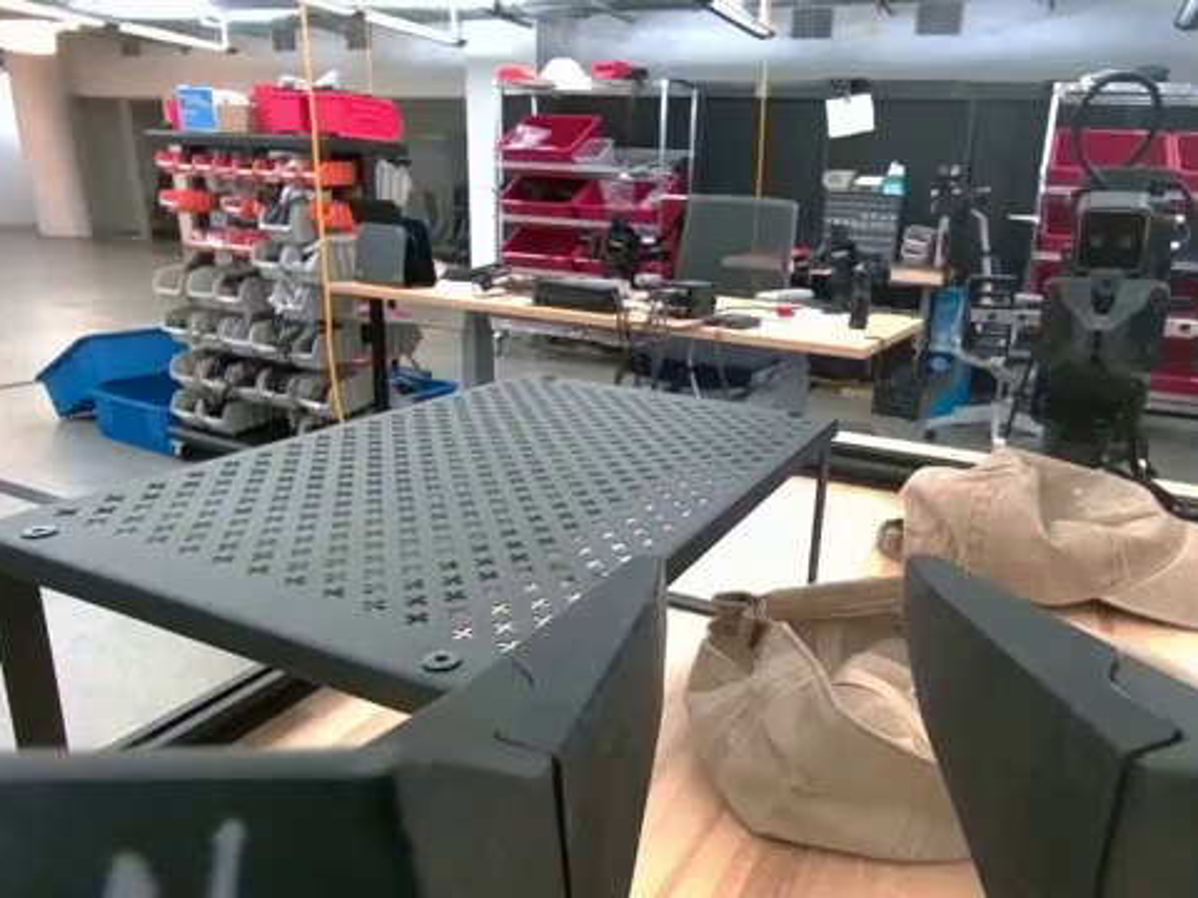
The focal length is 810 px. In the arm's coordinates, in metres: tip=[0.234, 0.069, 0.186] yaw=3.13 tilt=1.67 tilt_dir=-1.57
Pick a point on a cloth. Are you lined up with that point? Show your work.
Cloth: at (807, 737)
Spot straight below the gripper: below the image
Error right in the image: about 0.039 m
Error up in the image: about 0.203 m
Image right, in the arm's axes = (cos(yaw), sin(yaw)) = (cos(3.13), sin(3.13)) = (-1.000, 0.012)
Image up, in the arm's axes = (-sin(yaw), cos(yaw)) = (-0.012, -1.000)
Move = error right * image right + error up * image up = 0.039 * (-1.000, 0.012) + 0.203 * (-0.012, -1.000) = (-0.041, -0.203) m
Target = tip + move = (0.234, 0.069) + (-0.041, -0.203) = (0.193, -0.134) m
Distance to move = sqrt((-0.041)^2 + (-0.203)^2) = 0.207 m
Lined up (within 0.02 m)? 0.207 >= 0.02, so no
